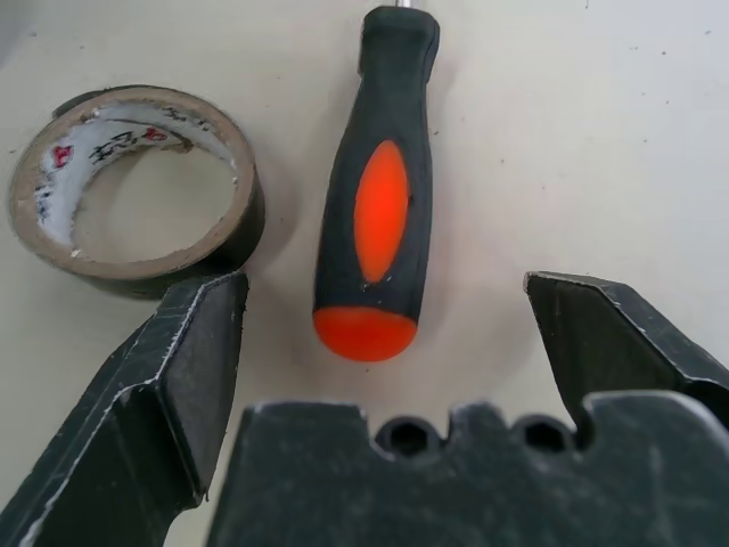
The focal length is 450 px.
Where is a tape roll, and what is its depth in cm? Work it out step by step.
Location: (103, 125)
Opposite edges: (32, 141), (258, 238)
Size in the image = sqrt((258 - 32)^2 + (238 - 141)^2) = 246 px
True size: about 5.5 cm
Depth = focal length * true size / size in the image = 450 * 5.5 / 246 = 10.1 cm
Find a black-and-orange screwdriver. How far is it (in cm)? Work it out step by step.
Location: (376, 227)
Opposite edges: (332, 174), (431, 186)
Size in the image = sqrt((431 - 332)^2 + (186 - 174)^2) = 100 px
True size: about 2.4 cm
Depth = focal length * true size / size in the image = 450 * 2.4 / 100 = 10.8 cm
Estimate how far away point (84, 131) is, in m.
0.108
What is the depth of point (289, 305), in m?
0.111
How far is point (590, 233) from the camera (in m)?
0.127
